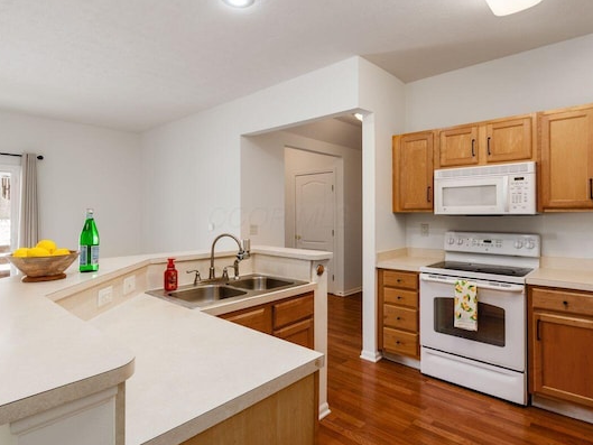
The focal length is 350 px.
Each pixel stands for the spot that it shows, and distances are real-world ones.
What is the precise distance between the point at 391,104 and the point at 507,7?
144 cm

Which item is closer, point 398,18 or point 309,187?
point 398,18

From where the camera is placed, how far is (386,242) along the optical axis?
11.1 feet

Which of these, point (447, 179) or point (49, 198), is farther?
point (49, 198)

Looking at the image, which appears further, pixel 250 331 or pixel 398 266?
pixel 398 266

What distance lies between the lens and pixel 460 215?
337 cm

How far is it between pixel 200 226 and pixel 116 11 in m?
2.68

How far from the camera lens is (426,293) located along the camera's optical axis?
2.90 metres

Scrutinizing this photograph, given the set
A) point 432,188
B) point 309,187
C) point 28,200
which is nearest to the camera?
point 432,188

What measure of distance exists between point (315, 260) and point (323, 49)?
1.69 metres

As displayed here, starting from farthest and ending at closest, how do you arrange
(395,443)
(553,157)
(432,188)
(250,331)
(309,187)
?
1. (309,187)
2. (432,188)
3. (553,157)
4. (395,443)
5. (250,331)

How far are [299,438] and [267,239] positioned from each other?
323cm

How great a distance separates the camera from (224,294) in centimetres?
236

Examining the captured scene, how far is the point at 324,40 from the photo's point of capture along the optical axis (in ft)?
8.78

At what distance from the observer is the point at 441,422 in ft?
7.52

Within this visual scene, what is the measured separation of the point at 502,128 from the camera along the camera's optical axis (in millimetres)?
2852

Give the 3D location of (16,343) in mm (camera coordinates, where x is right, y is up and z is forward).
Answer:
(-566, -244, 691)

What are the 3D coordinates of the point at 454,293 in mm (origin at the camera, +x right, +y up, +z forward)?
(1178, -527, 2727)

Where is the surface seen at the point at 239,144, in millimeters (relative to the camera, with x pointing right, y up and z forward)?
(-646, 880, 3926)

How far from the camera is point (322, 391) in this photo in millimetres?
2290

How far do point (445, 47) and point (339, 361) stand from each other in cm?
278

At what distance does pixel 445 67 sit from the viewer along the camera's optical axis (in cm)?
333

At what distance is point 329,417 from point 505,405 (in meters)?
1.23
